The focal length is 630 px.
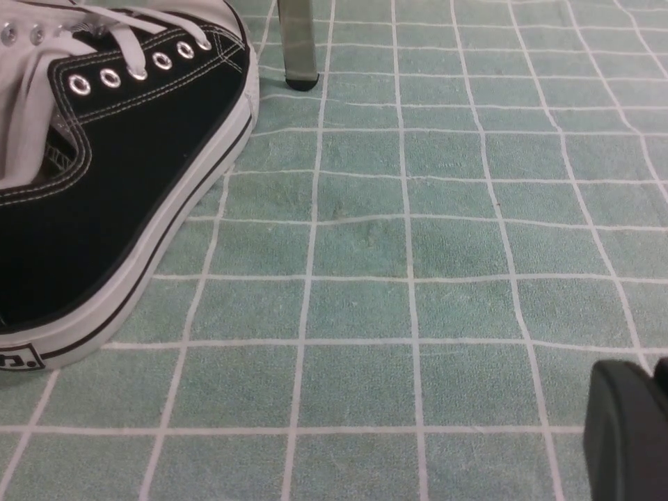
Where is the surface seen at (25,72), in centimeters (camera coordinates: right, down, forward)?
(-12.3, -7.1, 26.3)

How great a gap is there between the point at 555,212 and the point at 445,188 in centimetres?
5.4

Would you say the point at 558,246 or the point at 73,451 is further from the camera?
the point at 558,246

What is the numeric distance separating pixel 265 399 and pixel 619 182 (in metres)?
0.21

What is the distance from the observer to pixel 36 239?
0.21m

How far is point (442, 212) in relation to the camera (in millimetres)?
294

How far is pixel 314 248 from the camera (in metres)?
0.28

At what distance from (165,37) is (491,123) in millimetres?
176

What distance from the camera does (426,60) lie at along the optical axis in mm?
407

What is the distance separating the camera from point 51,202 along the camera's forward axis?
0.714 feet

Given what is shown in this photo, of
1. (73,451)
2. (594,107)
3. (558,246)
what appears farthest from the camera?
(594,107)

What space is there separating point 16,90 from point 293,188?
121mm

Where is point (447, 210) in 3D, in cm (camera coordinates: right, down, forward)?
(5.4, -1.9, 29.5)

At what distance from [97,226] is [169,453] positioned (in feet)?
0.28

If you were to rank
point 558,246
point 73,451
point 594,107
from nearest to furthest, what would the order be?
point 73,451 → point 558,246 → point 594,107

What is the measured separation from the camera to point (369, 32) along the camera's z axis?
438 millimetres

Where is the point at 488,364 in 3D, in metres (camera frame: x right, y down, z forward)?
(0.057, 0.042, 0.230)

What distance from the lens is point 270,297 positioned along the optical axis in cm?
25.7

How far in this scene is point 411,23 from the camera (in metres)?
0.45

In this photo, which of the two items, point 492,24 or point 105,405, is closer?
point 105,405

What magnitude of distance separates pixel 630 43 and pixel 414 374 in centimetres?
31.9

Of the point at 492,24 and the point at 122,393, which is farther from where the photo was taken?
the point at 492,24

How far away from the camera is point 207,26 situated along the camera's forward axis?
1.092ft
